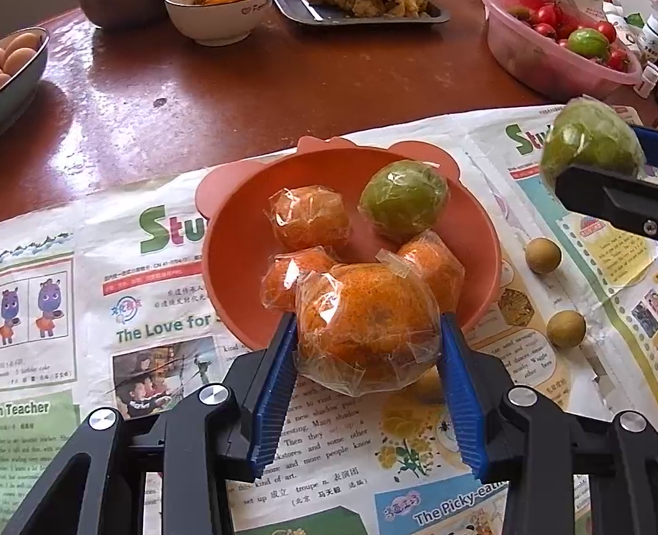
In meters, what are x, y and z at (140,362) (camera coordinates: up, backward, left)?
(-0.050, -0.177, 0.097)

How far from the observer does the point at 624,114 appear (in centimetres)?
31.5

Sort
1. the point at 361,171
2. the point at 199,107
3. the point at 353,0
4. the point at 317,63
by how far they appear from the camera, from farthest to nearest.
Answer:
the point at 353,0, the point at 317,63, the point at 199,107, the point at 361,171

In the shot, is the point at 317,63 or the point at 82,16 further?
the point at 82,16

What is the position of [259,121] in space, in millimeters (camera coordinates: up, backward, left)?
(109, -273, 54)

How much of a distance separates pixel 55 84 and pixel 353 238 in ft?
1.178

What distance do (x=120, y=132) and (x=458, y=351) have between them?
0.946 ft

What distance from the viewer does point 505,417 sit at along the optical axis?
0.237 ft

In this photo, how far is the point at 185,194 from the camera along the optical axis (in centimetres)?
22.3

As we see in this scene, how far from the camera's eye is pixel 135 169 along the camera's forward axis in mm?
242

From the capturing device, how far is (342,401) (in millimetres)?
177

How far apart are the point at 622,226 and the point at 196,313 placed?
0.194 m

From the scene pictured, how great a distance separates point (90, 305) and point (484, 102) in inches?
13.86

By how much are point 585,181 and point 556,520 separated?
11.0 centimetres

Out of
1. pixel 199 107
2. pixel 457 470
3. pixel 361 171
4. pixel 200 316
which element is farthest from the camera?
pixel 199 107

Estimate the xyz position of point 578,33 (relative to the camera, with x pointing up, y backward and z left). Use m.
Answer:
(0.239, -0.279, -0.255)

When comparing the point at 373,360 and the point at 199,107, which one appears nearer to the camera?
the point at 373,360

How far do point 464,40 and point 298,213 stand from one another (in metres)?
0.354

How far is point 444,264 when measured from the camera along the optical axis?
0.564 feet

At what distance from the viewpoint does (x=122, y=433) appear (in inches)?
2.69

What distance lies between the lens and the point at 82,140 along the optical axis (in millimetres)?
254

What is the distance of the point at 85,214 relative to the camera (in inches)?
8.33

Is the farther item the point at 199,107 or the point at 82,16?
the point at 82,16
